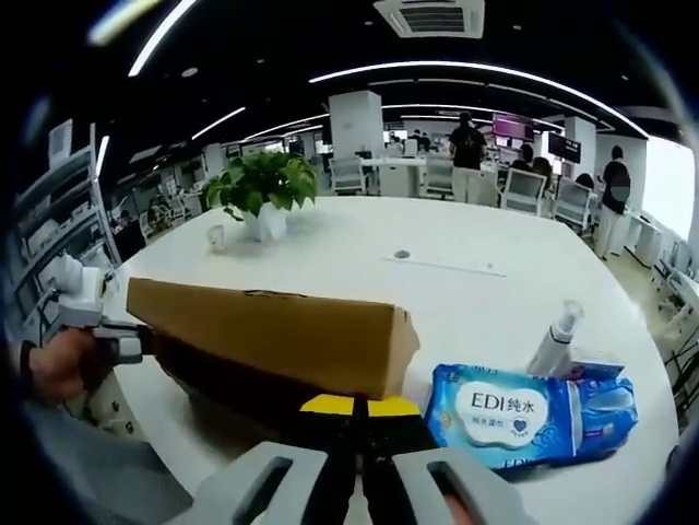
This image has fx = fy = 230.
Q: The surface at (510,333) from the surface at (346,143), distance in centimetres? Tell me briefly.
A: Just about 543 cm.
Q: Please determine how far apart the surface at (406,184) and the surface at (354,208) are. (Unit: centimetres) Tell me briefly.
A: They're about 237 cm apart.
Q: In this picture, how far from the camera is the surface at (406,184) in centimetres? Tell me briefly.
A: Its depth is about 296 cm.
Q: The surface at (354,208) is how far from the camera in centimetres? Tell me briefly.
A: Somewhere near 93 cm.
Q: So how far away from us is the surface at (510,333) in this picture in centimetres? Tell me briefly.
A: Close to 31 cm.
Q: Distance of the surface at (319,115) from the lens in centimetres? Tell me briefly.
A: It's 467 cm away.
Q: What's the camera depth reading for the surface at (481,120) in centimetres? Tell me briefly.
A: The depth is 387 cm.
